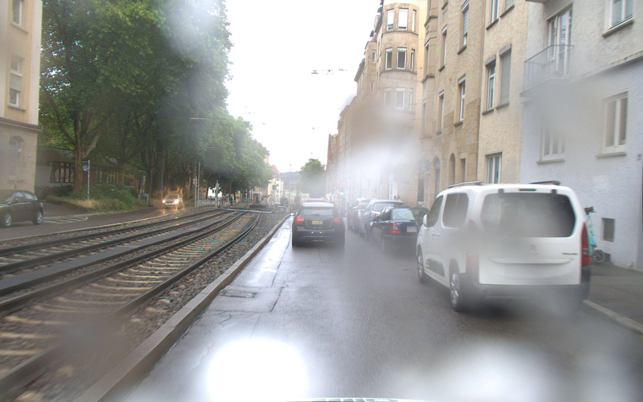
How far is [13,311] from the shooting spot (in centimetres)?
690

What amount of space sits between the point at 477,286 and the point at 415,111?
4173 cm

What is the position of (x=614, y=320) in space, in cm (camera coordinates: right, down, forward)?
(381, 155, 716)

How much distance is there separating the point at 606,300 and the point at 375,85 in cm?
5421

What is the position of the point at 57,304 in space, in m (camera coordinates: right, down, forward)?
(-3.76, 1.42, 7.55)

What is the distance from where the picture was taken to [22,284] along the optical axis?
27.3ft

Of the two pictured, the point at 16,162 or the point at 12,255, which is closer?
the point at 12,255

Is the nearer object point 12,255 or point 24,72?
point 12,255

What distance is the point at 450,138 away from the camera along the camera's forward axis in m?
26.6

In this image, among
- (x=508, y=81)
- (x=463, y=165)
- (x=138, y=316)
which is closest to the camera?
(x=138, y=316)

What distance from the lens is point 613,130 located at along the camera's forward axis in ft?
42.4

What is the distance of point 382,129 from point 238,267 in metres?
38.0

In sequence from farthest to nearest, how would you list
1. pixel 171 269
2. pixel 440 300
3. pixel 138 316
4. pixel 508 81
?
pixel 508 81 → pixel 171 269 → pixel 440 300 → pixel 138 316

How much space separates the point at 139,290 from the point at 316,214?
8715 mm

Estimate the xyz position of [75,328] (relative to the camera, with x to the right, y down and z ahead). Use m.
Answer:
(-2.98, 1.47, 6.40)

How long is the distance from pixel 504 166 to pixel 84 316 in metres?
15.5

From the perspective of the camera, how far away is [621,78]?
12211mm

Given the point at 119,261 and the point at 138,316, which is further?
the point at 119,261

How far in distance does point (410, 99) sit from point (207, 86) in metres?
17.6

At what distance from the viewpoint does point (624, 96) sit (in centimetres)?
1220

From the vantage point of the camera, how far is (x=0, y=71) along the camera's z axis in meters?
27.8

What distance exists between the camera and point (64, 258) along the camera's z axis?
11.9 meters

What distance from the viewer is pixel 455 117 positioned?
2579 centimetres
